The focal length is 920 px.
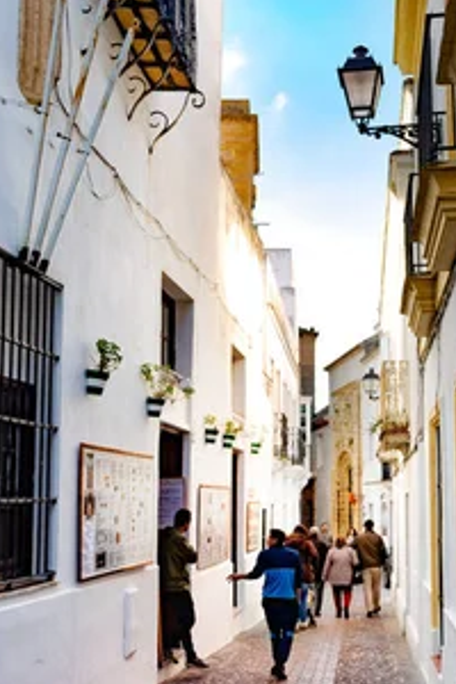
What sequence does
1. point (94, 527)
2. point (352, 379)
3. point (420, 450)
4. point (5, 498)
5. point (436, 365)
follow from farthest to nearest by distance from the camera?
point (352, 379)
point (420, 450)
point (436, 365)
point (94, 527)
point (5, 498)

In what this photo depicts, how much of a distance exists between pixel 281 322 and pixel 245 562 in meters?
8.10

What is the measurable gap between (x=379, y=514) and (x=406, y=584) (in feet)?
45.7

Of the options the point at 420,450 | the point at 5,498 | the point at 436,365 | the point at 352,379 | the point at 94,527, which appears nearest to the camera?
the point at 5,498

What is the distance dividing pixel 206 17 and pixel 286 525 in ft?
52.4

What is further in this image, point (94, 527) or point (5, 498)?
point (94, 527)

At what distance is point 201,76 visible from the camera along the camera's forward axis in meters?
12.0

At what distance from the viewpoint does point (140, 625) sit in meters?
8.47

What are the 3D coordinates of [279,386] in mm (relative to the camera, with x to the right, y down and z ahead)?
(1222, 1065, 21627)

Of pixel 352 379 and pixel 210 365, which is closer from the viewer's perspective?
pixel 210 365

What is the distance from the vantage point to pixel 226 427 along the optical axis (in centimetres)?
1319

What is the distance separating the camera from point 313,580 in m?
15.9

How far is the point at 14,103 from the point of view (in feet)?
20.6

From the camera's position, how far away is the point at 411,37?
38.2 feet

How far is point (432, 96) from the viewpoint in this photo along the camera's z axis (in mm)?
6914

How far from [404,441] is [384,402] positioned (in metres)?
2.78

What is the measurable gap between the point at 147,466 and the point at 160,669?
233 centimetres

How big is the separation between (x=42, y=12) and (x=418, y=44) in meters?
5.99

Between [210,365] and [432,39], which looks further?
[210,365]

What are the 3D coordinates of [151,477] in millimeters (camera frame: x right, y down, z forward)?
(-752, 1352, 9100)

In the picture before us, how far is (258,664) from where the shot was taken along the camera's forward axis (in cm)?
1083

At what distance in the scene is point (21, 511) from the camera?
21.2 ft

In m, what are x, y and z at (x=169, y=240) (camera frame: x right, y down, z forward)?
(-0.62, -1.09, 10.17)
